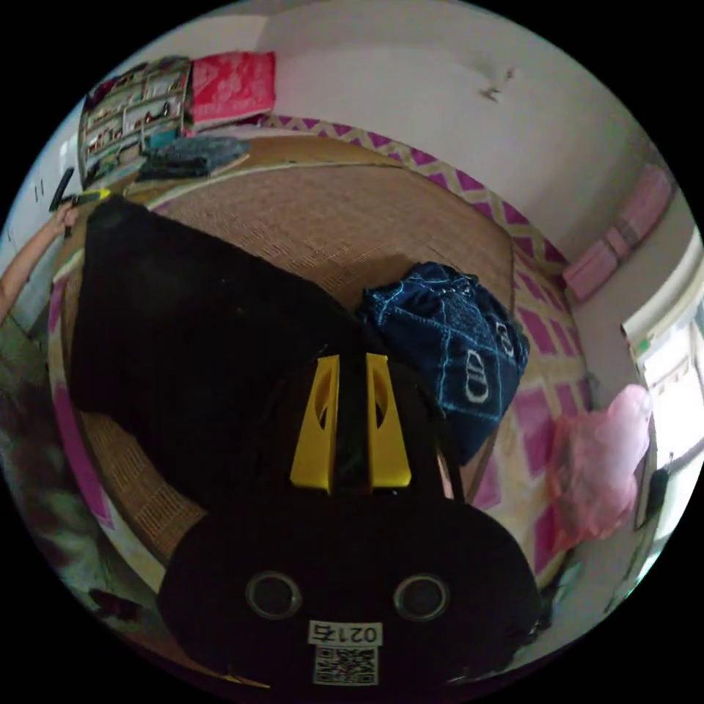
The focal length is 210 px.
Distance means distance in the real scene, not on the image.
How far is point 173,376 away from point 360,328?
0.815ft

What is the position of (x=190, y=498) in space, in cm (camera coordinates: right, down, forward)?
(-17.9, 15.1, 15.3)

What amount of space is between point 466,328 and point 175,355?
1.459ft

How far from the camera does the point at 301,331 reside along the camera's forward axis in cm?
27.3

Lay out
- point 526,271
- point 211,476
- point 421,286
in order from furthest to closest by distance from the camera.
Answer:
1. point 526,271
2. point 421,286
3. point 211,476

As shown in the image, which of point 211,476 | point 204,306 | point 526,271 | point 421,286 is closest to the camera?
point 211,476

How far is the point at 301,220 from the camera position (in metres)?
0.452

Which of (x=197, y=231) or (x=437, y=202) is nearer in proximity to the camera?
(x=197, y=231)

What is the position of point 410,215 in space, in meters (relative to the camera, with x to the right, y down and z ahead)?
(0.208, -0.538, 0.664)

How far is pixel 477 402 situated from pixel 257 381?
310 mm

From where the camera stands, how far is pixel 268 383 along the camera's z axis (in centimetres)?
23.0

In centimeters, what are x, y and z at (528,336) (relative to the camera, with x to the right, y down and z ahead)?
(55.2, -7.0, 52.8)

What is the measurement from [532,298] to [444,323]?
789 mm

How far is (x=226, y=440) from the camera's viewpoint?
0.187 m

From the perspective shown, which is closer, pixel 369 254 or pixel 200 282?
pixel 200 282

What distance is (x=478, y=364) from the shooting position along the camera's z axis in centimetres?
31.4

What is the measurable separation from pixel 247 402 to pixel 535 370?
2.239 feet

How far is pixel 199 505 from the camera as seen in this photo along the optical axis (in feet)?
0.508

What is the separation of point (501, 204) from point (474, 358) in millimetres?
1749

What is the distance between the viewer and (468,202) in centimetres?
126.5

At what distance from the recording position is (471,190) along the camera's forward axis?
119.0 centimetres

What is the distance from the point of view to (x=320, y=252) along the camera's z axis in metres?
0.405

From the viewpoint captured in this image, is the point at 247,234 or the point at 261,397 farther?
the point at 247,234
